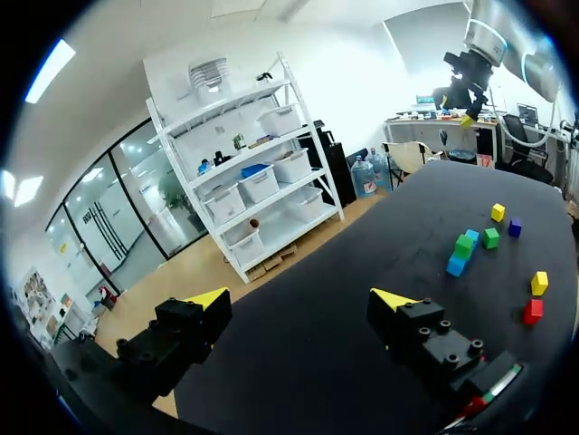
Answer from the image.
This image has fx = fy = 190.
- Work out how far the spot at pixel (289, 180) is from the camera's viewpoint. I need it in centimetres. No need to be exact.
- ~158 centimetres.
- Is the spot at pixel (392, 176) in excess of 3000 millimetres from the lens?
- Nope.
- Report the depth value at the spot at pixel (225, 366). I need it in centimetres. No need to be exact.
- ~26 centimetres.
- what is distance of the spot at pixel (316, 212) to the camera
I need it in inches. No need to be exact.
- ~70 inches.
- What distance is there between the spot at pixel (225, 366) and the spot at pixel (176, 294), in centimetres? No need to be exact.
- ~198 centimetres.
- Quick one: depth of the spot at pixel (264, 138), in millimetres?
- ~1449 millimetres.
